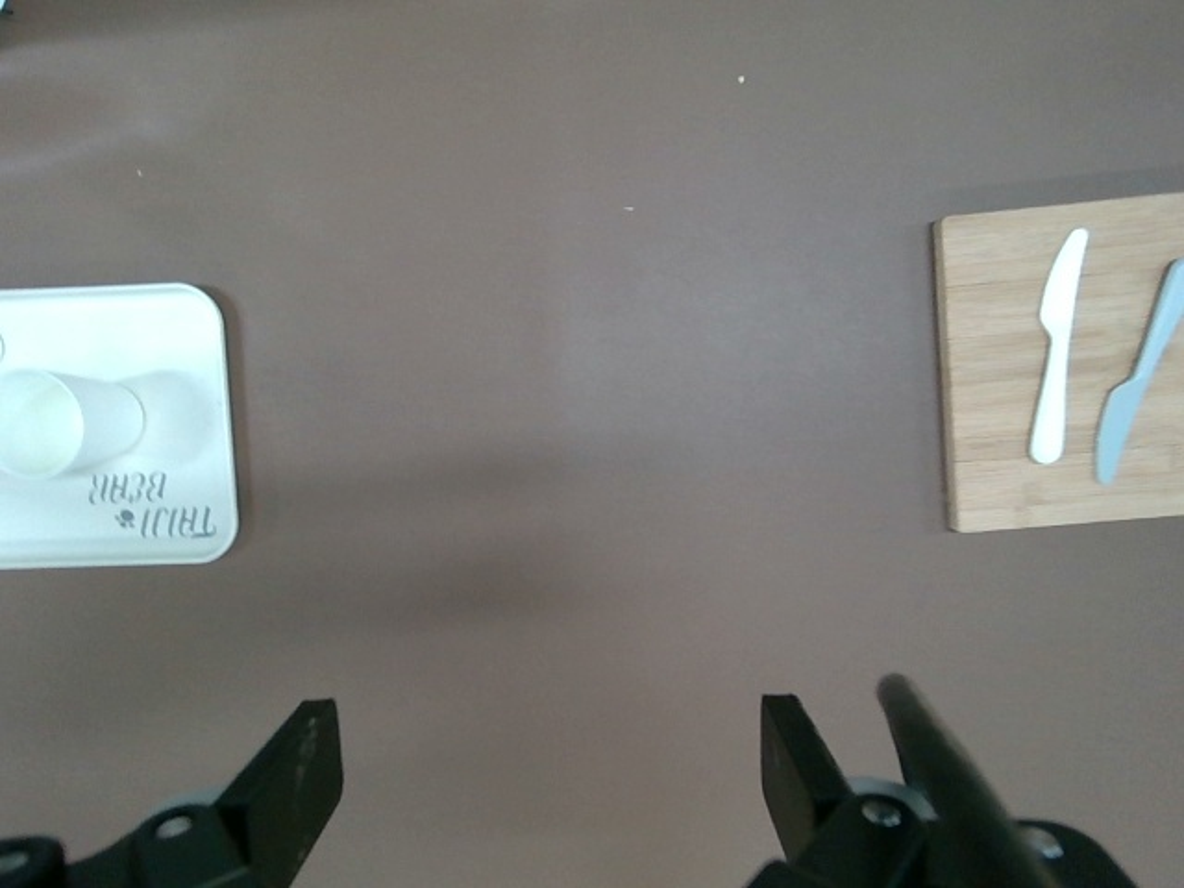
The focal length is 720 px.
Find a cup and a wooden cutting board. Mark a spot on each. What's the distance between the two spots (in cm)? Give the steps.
Cup: pixel (63, 424), depth: about 54.3 cm
Wooden cutting board: pixel (992, 258), depth: about 52.8 cm
Offset across the image: about 71.3 cm
Depth offset = 54.3 - 52.8 = 1.5 cm
Straight-line distance = sqrt(offset across the image^2 + depth offset^2) = sqrt(71.3^2 + 1.5^2) = 71.3 cm
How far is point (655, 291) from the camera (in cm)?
54.9
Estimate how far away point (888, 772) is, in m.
0.574
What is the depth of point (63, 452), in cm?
52.5
